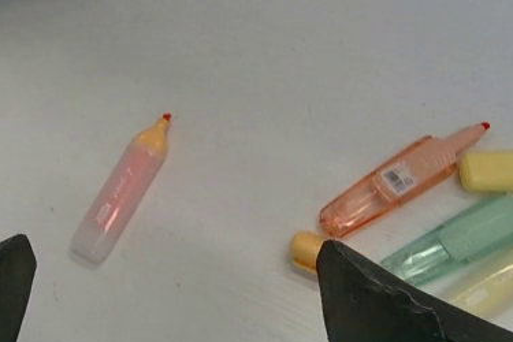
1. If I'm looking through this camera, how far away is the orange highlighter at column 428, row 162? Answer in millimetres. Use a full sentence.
Relative to the camera, the orange highlighter at column 428, row 162 sits at a depth of 304 mm.
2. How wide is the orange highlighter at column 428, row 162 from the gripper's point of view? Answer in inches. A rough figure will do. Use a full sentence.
To fit around the orange highlighter at column 428, row 162, the fingers should spread 1 in.
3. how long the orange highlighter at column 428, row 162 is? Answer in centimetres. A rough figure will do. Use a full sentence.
The real-world length of the orange highlighter at column 428, row 162 comes to approximately 12 cm.
